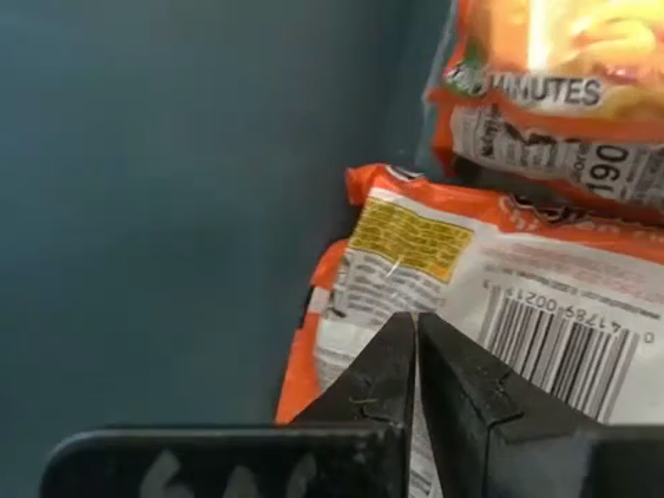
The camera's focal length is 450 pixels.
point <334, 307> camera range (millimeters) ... 121
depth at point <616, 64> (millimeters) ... 57
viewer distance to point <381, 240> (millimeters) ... 113
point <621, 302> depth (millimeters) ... 81
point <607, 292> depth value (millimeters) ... 82
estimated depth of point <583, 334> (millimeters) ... 85
